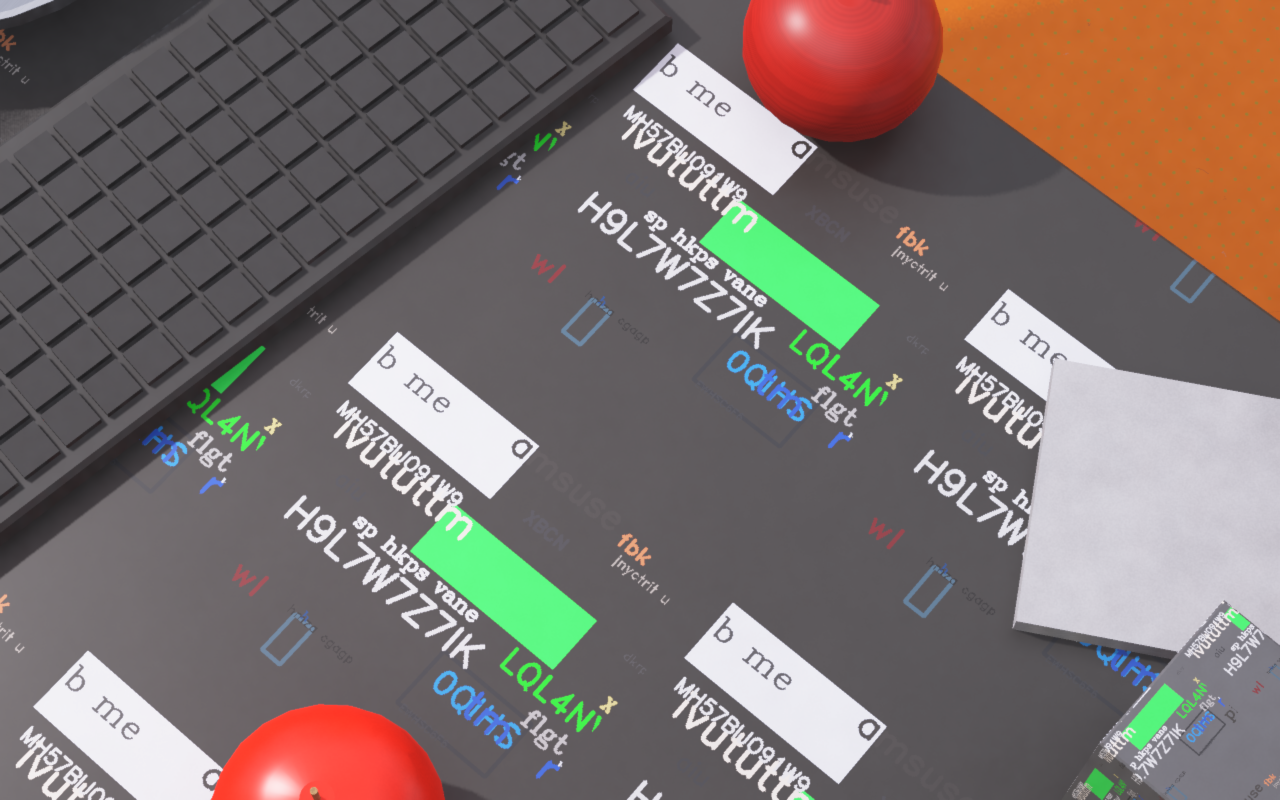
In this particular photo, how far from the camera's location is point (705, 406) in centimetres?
98.9

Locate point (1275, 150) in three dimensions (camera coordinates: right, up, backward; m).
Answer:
(0.509, 0.200, -2.085)

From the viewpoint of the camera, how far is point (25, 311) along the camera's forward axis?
0.983 metres

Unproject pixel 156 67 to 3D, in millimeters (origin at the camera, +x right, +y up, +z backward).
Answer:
(-190, 131, -1023)

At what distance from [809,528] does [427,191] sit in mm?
197

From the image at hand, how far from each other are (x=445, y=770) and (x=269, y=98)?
275 mm

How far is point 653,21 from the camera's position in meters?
1.036

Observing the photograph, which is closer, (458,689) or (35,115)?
(458,689)

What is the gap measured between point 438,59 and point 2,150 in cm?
17.3

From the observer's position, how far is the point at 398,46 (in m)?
1.027

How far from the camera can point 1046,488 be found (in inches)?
38.06

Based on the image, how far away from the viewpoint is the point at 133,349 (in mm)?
977

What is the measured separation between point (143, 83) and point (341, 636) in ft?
0.778

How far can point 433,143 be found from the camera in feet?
3.318

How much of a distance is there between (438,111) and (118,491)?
0.193 meters

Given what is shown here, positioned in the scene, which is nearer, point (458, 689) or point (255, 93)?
point (458, 689)

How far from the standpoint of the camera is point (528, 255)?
1012mm

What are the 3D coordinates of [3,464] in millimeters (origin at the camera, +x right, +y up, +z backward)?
(-235, -24, -963)

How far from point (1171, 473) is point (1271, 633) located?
0.228 ft

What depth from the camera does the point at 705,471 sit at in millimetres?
979
